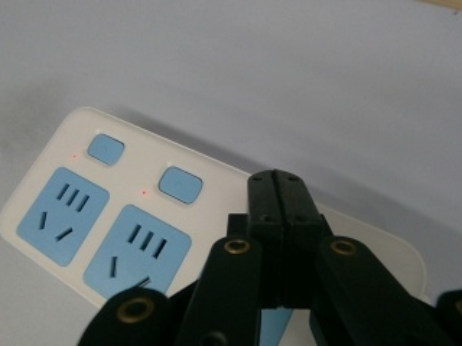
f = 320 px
Rotating the image by a full turn, which half holds the power strip, right or left?
(A) left
(B) right
Answer: (A) left
Would a small pan to the right move the power strip closer to the edge of the picture?
(A) yes
(B) no
Answer: (A) yes
